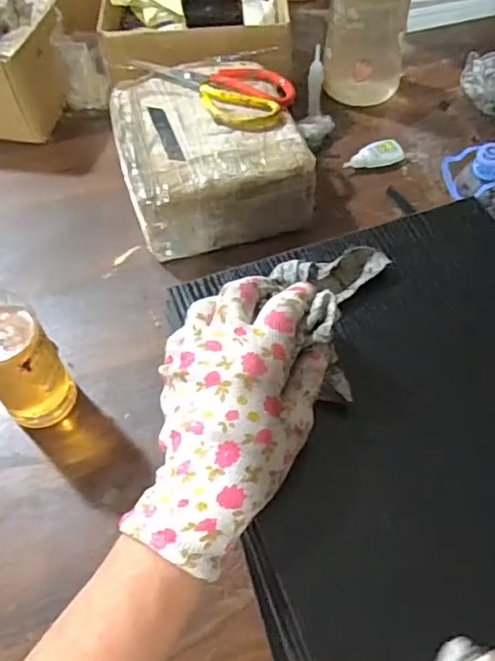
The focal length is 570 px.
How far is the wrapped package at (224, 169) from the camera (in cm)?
69.5
